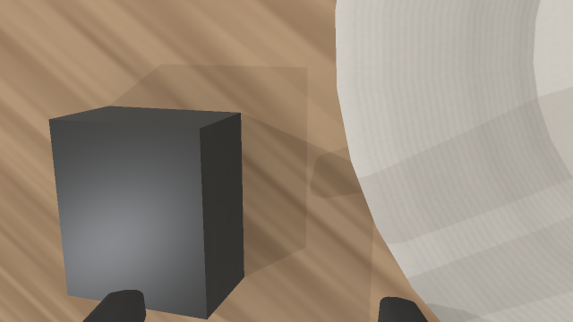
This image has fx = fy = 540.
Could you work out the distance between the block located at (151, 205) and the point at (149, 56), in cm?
4
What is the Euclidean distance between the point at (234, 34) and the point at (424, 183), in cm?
5
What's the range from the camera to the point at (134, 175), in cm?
11
